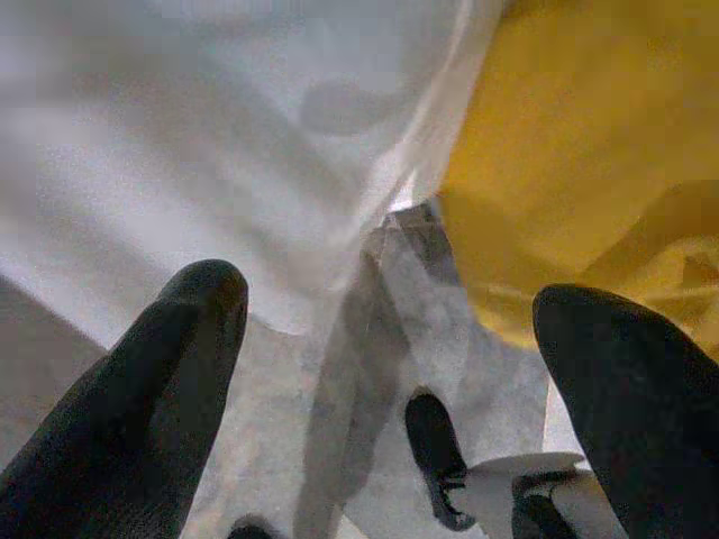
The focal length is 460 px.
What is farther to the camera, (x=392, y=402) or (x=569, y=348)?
(x=392, y=402)

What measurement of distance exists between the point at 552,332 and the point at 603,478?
2.9cm

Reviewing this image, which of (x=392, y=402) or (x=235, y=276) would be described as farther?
(x=392, y=402)

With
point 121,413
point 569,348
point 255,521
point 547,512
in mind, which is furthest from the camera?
point 255,521

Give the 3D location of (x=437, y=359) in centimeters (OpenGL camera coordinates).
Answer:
(11.2, -13.3, -67.4)

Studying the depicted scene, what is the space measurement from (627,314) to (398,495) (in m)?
0.636

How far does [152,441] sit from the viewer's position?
6.1cm

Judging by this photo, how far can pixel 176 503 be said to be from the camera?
0.231 ft

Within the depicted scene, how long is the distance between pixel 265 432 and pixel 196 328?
604mm

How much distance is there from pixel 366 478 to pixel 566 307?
61.2 centimetres

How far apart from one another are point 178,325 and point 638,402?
7.1 centimetres

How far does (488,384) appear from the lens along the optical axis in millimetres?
676

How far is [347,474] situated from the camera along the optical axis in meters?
0.631

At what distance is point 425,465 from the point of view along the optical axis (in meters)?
0.628

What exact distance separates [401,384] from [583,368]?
601 mm

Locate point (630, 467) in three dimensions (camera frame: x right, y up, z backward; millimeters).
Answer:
(39, -29, -66)

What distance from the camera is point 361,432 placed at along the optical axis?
25.31 inches

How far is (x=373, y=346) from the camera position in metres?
0.666

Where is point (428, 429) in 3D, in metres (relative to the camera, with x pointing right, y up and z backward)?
(0.093, -0.223, -0.634)

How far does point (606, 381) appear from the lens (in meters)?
0.072

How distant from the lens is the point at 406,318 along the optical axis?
2.228ft

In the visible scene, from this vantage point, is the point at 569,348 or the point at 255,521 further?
the point at 255,521

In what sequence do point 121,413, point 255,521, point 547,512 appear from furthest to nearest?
point 255,521 > point 547,512 > point 121,413
